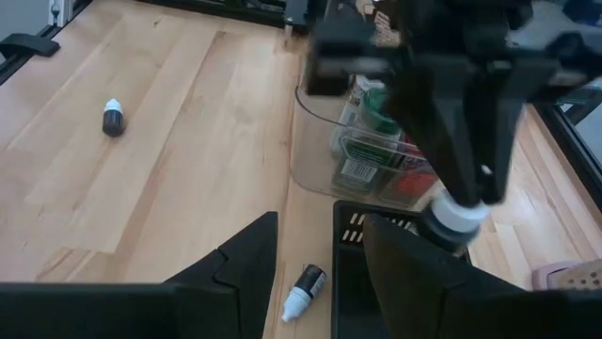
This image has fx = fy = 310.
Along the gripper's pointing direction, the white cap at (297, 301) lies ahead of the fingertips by 9.4 cm.
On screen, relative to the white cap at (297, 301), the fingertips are higher.
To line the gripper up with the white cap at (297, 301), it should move 1.1 cm left and 12.5 cm down.
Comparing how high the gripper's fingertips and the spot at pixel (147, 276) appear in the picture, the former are higher.
